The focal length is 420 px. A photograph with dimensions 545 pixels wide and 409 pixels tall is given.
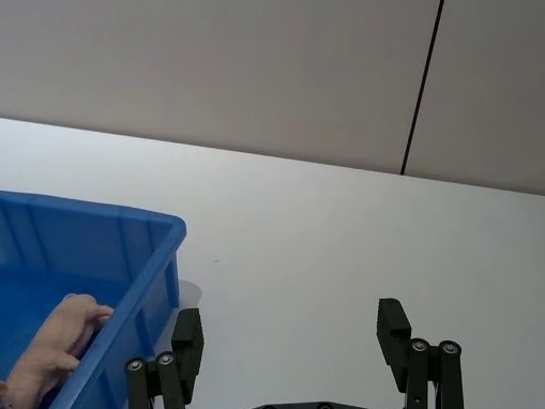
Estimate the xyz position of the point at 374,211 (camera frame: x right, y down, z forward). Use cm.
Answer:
(11.1, 0.8, 46.0)

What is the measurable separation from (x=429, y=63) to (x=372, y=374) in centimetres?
33.7

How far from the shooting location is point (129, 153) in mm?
542

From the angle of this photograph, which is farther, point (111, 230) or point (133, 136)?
point (133, 136)

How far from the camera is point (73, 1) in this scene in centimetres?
50.3

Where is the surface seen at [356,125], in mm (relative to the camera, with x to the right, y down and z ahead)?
(102, -96, 516)

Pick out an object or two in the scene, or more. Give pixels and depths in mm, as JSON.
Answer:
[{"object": "pig", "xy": [49, 356], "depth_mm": 259}]

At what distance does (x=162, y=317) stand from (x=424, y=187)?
342 mm

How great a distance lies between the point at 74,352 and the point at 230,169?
29.5cm

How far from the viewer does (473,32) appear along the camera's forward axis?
432 mm

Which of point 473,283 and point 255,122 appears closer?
point 473,283

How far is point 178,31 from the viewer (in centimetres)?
49.8

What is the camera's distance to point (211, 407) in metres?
0.271

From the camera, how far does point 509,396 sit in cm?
28.3

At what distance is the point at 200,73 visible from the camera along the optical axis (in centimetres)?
52.1

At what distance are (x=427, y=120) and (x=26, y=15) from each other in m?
0.508

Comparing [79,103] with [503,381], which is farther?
[79,103]

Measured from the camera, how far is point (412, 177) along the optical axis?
21.04 inches
